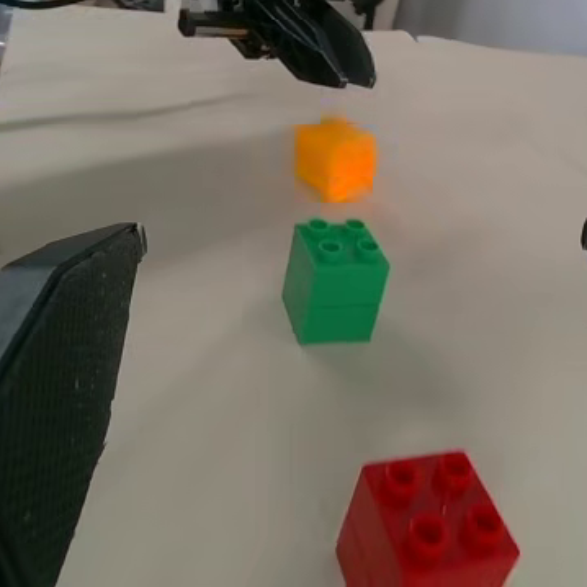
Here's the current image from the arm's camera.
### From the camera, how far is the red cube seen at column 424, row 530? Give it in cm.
15.2 centimeters

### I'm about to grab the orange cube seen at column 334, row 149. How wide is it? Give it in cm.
4.4 centimeters

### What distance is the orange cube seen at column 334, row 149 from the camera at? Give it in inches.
13.8 inches

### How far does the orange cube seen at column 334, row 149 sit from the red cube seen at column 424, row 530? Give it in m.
0.226 meters

